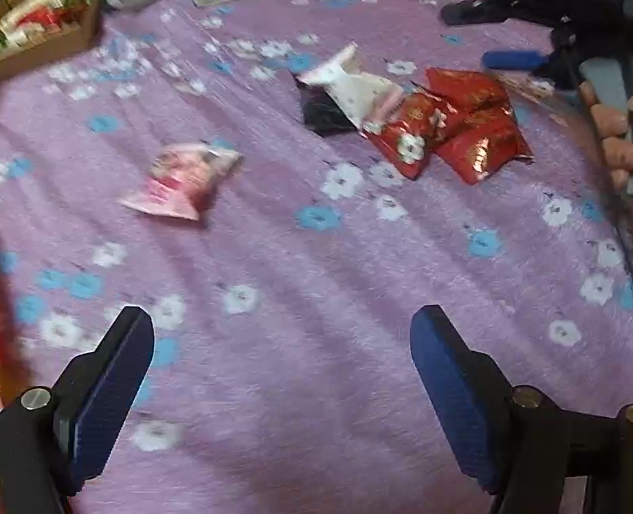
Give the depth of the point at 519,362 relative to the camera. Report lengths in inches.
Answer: 7.6in
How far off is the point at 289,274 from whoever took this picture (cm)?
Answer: 23.1cm
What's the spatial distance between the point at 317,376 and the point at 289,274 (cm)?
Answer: 6.0cm
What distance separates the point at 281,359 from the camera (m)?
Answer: 0.203m
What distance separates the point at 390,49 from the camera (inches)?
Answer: 14.2in
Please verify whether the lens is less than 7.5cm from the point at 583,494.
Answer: no
